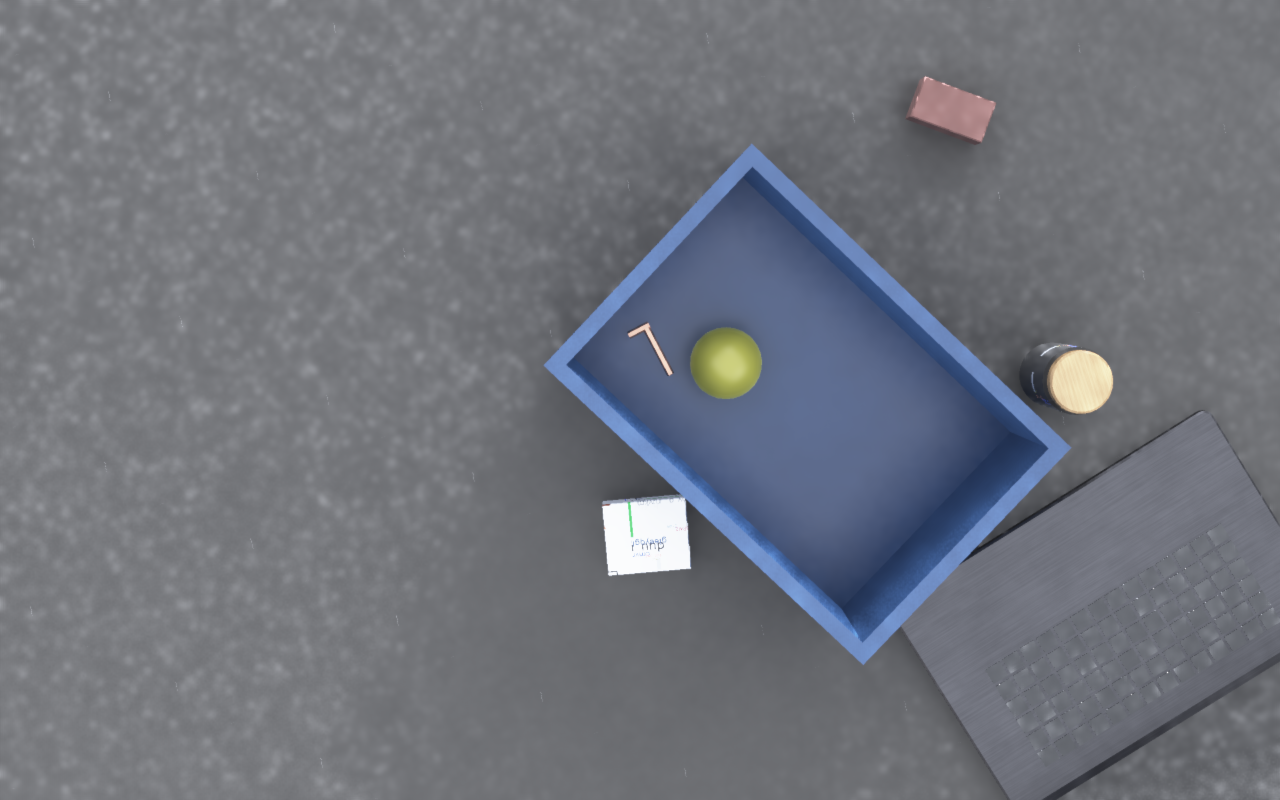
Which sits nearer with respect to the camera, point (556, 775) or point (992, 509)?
point (992, 509)

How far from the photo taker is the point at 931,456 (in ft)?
5.942

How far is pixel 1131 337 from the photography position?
5.929 ft

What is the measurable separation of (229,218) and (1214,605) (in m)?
1.003

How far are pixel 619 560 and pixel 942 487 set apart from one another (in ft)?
1.034

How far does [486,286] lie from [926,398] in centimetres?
43.0

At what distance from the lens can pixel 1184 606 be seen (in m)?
1.812

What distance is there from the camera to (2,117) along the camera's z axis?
1789 mm

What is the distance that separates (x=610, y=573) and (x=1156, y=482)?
52.4cm

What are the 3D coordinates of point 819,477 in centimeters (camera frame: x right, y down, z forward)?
(17.1, 7.4, 181.2)

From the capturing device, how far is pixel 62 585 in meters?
1.819

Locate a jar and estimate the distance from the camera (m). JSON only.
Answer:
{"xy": [1066, 378], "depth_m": 1.681}

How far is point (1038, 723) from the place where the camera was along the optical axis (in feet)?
5.971

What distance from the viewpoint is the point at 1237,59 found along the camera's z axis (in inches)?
70.47

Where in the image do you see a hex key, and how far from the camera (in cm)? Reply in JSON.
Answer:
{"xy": [654, 345], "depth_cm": 179.6}

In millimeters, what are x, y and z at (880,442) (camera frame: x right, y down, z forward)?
(228, 40, 1810)

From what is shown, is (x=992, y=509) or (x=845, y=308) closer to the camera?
(x=992, y=509)

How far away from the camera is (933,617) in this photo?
1.813 meters
